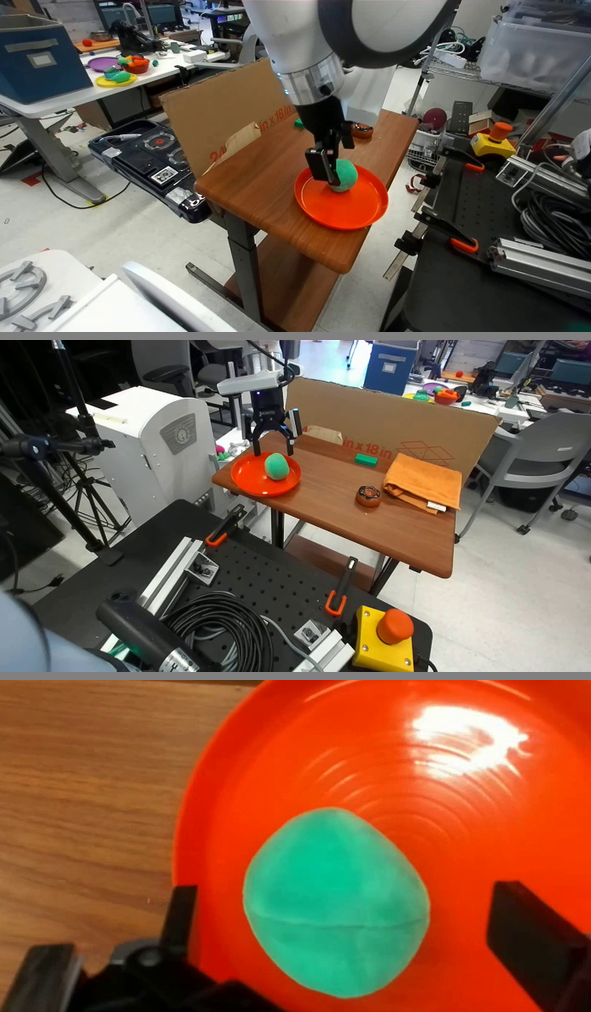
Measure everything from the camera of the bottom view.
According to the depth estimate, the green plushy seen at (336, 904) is 18cm from the camera.
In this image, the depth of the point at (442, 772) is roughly 23cm.
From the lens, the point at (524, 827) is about 22cm away.
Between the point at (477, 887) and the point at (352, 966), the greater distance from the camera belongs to the point at (477, 887).
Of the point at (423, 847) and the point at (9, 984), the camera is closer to the point at (423, 847).
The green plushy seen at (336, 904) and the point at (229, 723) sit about 9cm from each other.
